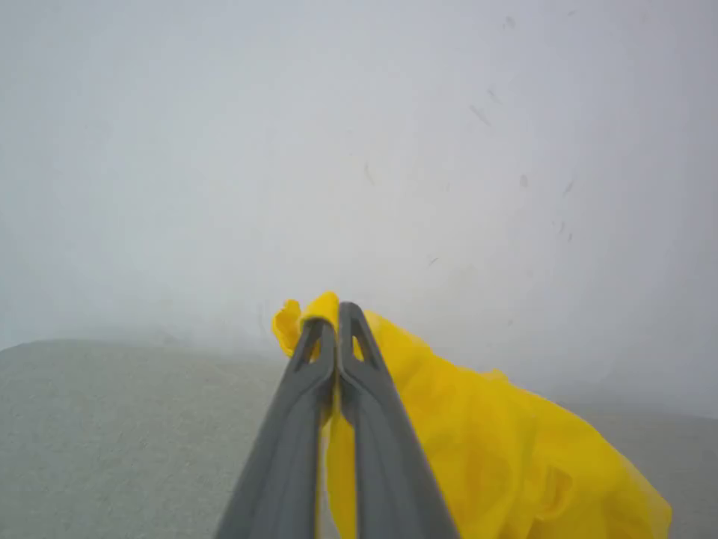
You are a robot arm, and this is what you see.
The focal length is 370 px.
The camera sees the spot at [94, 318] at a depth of 55 centimetres.
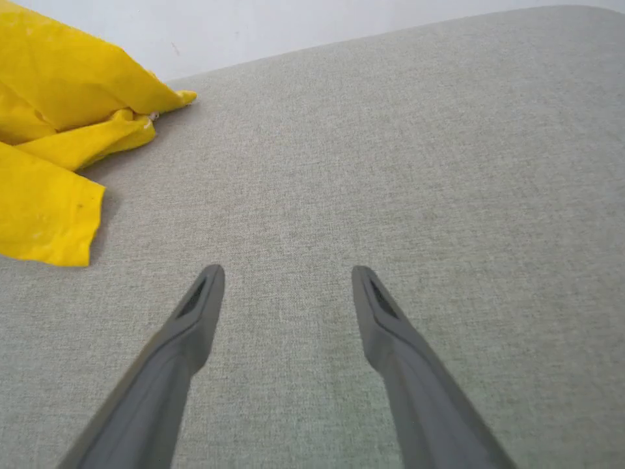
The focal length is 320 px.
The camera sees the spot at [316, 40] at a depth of 50 centimetres.
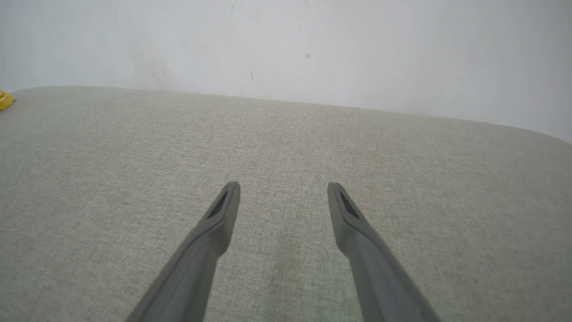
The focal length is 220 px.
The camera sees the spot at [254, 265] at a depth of 13 centimetres.
